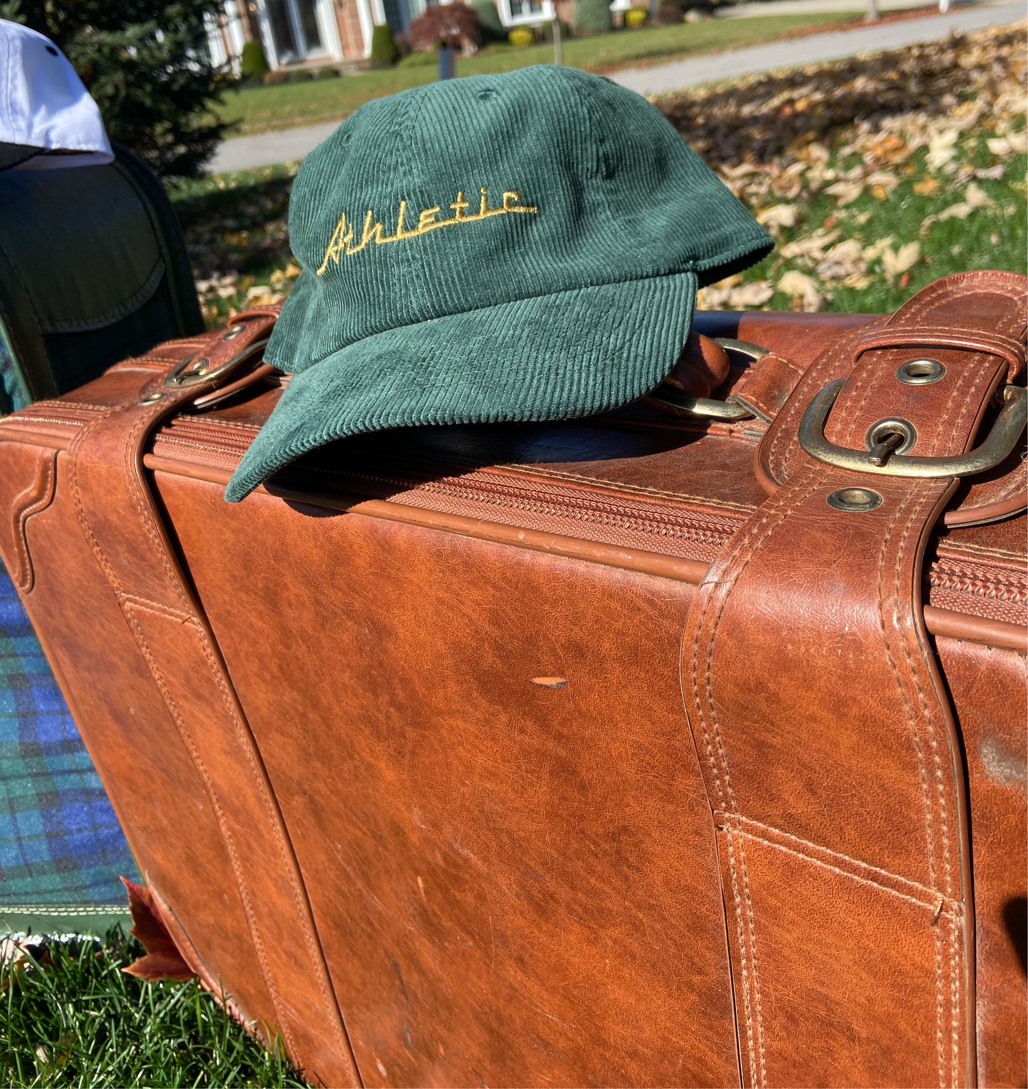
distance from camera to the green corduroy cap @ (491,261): 57.3cm
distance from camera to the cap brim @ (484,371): 54.5cm
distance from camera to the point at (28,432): 67.9cm
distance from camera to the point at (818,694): 46.7cm
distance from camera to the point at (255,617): 61.7cm
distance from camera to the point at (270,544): 59.5cm
